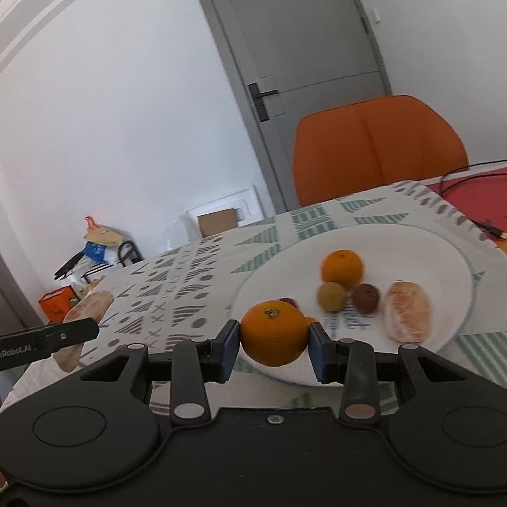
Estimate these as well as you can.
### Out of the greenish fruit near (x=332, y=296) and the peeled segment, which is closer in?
Closer: the peeled segment

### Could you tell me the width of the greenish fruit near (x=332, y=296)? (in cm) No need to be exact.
I'd say 3 cm.

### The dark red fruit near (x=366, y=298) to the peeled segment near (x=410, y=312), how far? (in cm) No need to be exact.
~4 cm

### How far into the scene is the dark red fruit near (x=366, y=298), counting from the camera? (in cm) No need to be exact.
Looks like 23 cm.

